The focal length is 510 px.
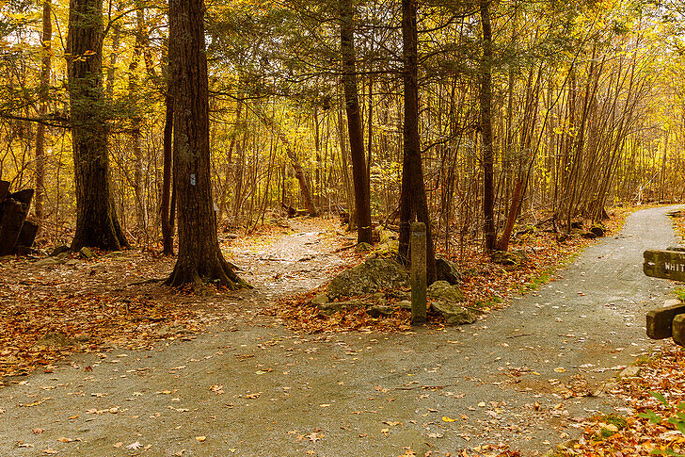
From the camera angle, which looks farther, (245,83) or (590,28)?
(590,28)

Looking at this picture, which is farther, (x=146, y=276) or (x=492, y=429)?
(x=146, y=276)

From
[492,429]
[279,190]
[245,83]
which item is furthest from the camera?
[279,190]

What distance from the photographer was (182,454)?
4.51m

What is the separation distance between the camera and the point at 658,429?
424cm

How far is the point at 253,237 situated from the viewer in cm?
1962

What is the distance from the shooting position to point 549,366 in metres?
6.02

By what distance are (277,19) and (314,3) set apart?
0.70m

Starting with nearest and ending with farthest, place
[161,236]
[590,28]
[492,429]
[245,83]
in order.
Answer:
[492,429] → [245,83] → [590,28] → [161,236]

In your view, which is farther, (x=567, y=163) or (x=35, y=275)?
(x=567, y=163)

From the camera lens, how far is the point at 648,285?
9.78 metres

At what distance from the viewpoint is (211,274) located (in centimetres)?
1041

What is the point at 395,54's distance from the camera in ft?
28.8

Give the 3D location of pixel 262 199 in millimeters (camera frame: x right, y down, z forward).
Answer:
(-3388, -1329, 22967)

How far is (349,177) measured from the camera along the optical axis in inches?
799

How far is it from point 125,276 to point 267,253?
15.9 ft

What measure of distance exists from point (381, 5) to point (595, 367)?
6827 millimetres

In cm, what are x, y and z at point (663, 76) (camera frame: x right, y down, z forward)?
(1095, -516, 1600)

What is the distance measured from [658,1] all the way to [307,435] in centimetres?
781

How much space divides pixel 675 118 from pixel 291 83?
76.1 feet

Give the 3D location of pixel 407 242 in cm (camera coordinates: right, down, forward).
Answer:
(129, 26, 985)

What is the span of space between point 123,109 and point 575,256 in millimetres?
11584

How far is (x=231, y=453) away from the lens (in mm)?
4476
